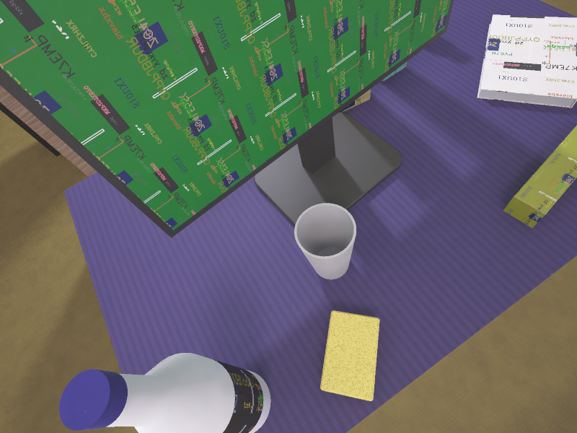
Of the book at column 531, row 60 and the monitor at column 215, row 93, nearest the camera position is the monitor.
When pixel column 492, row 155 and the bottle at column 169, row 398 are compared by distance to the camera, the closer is the bottle at column 169, row 398.
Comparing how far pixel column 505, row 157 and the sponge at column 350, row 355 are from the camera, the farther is pixel column 505, row 157.
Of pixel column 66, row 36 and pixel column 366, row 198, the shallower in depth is pixel column 66, row 36.
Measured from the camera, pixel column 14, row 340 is 1465mm away.
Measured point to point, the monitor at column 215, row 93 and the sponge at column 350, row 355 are 340mm apart.
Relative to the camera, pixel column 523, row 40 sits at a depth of 639mm.
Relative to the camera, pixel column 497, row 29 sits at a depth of 665mm.
